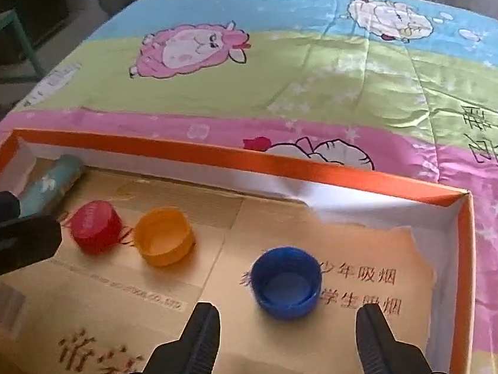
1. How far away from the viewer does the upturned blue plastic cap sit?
about 16.1 centimetres
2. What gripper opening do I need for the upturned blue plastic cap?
about 3.1 centimetres
